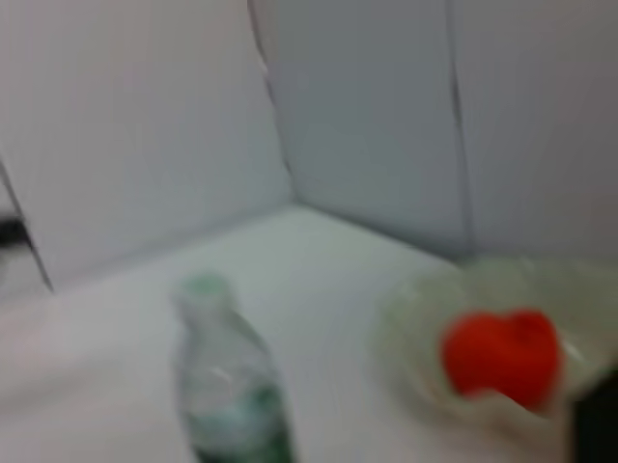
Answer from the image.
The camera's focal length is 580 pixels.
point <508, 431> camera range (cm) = 39
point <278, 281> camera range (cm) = 66
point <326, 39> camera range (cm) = 74
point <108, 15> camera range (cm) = 78
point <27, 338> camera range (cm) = 64
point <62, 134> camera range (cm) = 79
